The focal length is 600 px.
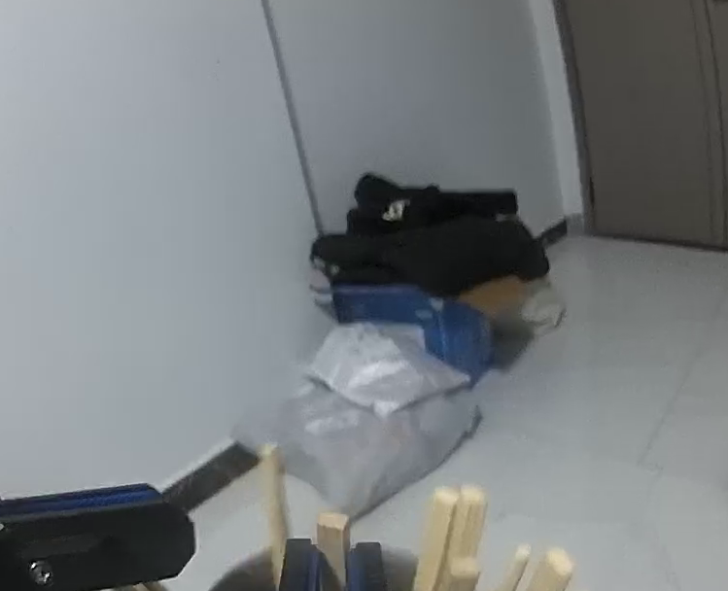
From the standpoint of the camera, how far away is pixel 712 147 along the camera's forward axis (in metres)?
1.953

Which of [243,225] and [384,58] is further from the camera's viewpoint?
[384,58]

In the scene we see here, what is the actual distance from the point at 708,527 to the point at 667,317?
89.3 cm

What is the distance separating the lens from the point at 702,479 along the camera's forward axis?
94.3 centimetres

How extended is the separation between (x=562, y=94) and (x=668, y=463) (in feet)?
5.564

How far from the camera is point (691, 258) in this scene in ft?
6.624

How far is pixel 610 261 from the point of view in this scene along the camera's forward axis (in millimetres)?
2111

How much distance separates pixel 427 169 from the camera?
170.8 centimetres

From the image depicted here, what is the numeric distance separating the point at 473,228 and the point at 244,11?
695mm

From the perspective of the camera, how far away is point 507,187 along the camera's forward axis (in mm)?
2072

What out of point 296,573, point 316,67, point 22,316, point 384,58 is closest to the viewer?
point 296,573

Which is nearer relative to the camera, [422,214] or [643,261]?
[422,214]

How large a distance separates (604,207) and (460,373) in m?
1.480

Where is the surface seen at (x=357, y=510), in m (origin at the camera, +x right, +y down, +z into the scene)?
(-0.010, 0.378, 1.011)

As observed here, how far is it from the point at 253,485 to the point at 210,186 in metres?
0.620

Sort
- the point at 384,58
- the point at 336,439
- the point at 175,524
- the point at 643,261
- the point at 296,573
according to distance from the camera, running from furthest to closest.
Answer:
1. the point at 643,261
2. the point at 384,58
3. the point at 336,439
4. the point at 175,524
5. the point at 296,573

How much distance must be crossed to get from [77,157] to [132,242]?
0.192 metres

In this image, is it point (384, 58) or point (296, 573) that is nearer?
point (296, 573)

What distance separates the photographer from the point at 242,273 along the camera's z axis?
1.233 metres

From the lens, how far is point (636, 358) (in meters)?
1.410

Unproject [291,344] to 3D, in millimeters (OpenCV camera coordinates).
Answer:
(-164, 110, 1349)

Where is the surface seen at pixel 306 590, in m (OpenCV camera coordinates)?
(-0.010, 0.052, 0.096)

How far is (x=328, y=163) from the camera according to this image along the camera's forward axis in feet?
4.602
